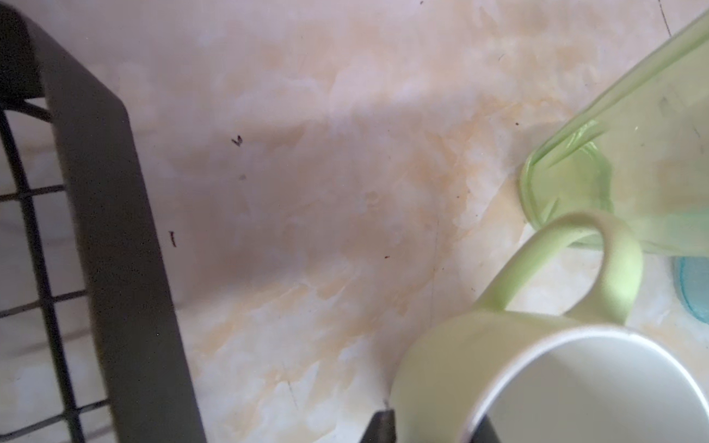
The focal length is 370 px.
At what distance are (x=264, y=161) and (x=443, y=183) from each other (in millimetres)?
89

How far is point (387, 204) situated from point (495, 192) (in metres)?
0.062

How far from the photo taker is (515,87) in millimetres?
200

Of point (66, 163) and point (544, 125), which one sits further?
point (544, 125)

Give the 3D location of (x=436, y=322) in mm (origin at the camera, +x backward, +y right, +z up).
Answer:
(-180, 42, -48)

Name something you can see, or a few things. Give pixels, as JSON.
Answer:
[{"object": "pale green mug", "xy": [576, 435]}, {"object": "black dish rack", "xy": [122, 238]}]

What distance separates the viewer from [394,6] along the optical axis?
0.199 m

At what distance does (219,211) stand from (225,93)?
2.05 inches

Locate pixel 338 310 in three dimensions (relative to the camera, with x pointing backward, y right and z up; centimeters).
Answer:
(-17.5, -0.6, -3.9)

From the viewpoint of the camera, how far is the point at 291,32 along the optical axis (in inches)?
7.54

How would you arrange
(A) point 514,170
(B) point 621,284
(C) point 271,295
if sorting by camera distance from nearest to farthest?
(B) point 621,284, (C) point 271,295, (A) point 514,170

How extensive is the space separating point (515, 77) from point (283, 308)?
17.2cm

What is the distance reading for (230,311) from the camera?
17.0 centimetres

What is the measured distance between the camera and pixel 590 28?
0.211 meters

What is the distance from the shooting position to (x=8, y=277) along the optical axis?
0.163 meters

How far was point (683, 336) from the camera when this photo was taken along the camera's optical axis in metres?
0.192

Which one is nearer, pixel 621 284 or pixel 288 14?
pixel 621 284

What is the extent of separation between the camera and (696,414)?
81 mm
